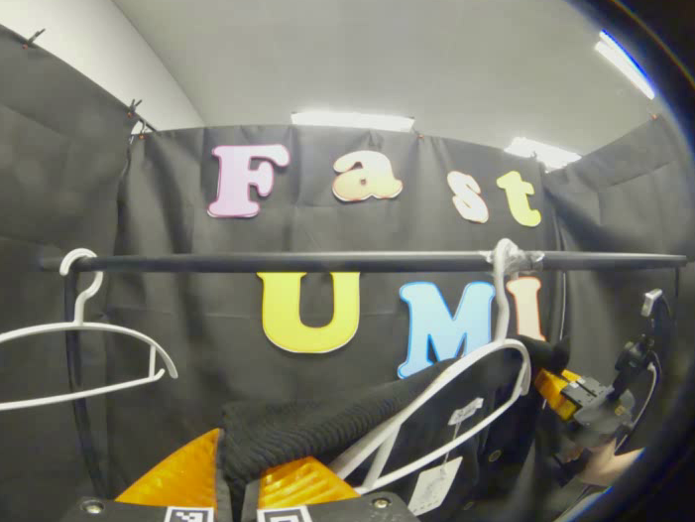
Q: Compute the depth of the spot at pixel column 202, row 180 in camera coordinates. Use cm.
A: roughly 98.7 centimeters
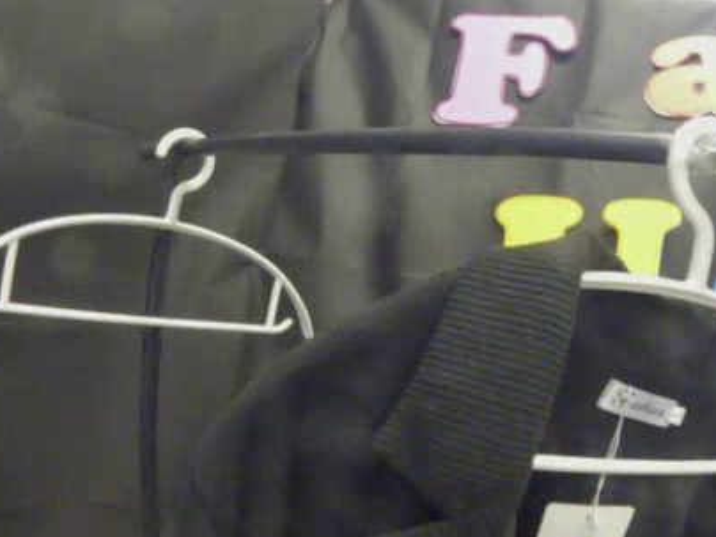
Q: Compute the depth of the spot at pixel column 493, row 225 in camera coordinates. Use cm.
A: roughly 102.9 centimeters
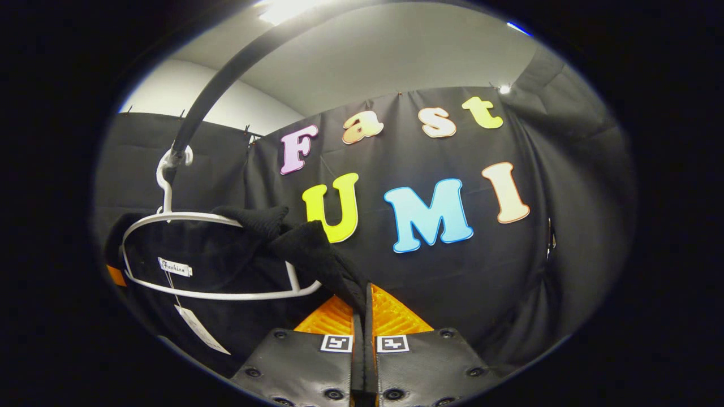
Q: Compute the depth of the spot at pixel column 341, row 334 in camera coordinates. Use cm.
A: roughly 7.4 centimeters
